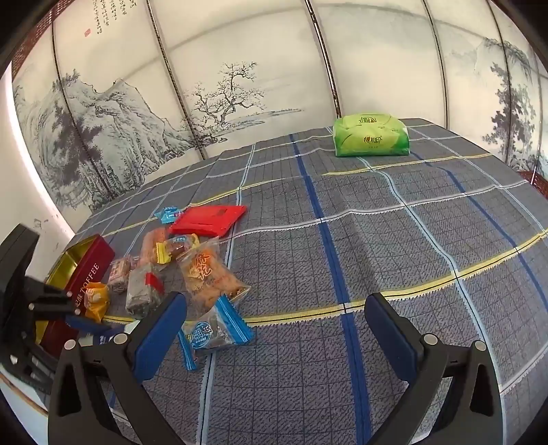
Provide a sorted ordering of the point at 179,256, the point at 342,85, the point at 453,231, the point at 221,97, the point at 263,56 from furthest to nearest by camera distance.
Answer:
the point at 221,97 > the point at 342,85 > the point at 263,56 > the point at 179,256 > the point at 453,231

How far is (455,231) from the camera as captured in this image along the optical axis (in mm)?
157

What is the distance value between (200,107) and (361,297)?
72.4 cm

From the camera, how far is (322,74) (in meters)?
0.513

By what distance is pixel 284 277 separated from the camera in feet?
0.596

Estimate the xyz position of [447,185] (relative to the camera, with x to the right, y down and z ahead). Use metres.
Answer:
(0.235, -0.063, 0.211)

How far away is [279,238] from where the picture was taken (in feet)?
0.730

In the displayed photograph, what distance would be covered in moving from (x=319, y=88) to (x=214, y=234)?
1.921 feet

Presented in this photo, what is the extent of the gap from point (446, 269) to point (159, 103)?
33.47 inches

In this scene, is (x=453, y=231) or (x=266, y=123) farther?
(x=266, y=123)

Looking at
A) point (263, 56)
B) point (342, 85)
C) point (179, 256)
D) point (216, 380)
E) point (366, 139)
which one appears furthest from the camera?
point (342, 85)

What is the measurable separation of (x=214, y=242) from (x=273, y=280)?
8.4 cm

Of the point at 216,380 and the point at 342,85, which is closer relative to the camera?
the point at 216,380

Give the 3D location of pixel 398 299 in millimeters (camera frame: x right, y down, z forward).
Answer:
(92, 50, 132)

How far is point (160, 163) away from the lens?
0.700m

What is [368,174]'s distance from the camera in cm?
27.5

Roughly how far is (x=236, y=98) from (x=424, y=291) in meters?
0.698

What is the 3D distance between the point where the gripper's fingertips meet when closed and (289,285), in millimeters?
47

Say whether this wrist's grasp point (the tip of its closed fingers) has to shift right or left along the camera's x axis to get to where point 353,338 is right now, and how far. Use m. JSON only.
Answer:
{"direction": "right", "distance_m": 0.052}

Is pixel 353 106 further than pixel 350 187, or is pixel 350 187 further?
pixel 353 106

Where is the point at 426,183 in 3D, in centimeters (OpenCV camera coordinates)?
(20.6, -6.6, 22.7)

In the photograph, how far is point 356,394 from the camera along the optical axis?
0.304 feet

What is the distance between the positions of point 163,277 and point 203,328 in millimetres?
119

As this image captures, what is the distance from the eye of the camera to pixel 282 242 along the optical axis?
21.7 centimetres

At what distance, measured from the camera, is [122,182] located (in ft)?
2.354

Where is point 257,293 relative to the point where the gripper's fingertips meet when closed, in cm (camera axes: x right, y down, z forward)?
(-1.6, 1.7, 4.7)

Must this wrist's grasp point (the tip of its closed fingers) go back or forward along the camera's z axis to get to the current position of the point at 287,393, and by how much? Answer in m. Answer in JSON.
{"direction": "back", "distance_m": 0.023}
